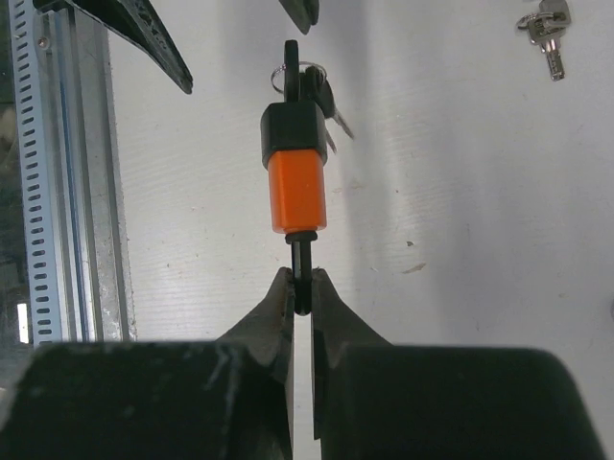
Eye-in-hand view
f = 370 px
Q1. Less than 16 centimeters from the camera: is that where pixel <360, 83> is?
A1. no

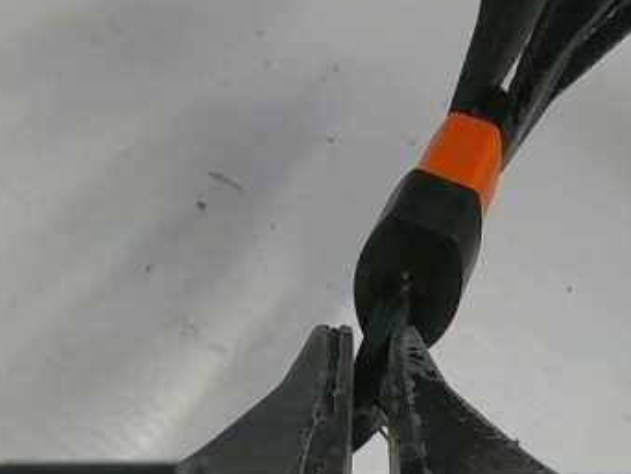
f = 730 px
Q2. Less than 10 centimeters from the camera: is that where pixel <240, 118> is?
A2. no

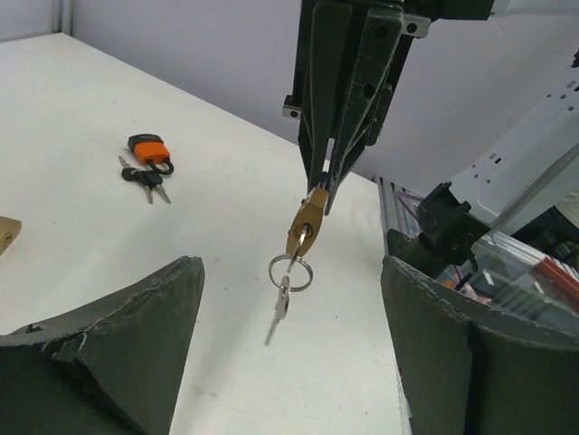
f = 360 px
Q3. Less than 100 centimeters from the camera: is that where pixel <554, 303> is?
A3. yes

